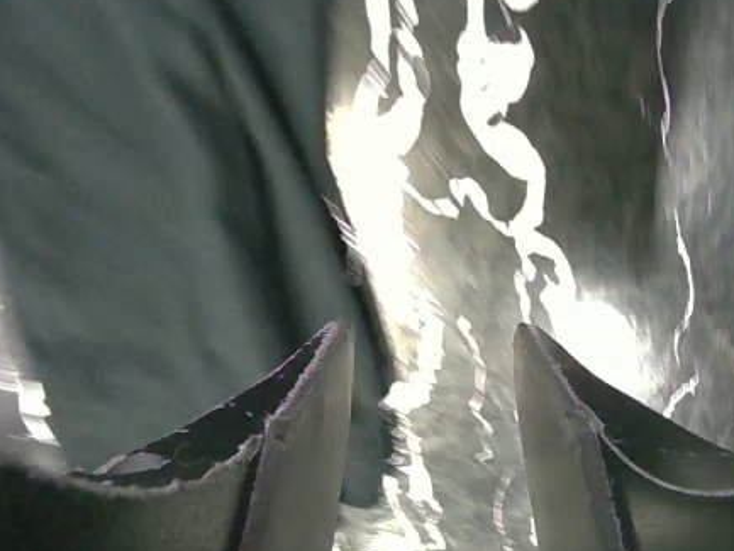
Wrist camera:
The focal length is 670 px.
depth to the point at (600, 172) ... 219mm.
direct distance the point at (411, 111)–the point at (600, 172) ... 70mm.
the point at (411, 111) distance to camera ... 234mm.
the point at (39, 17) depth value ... 271mm.
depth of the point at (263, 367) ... 282mm.
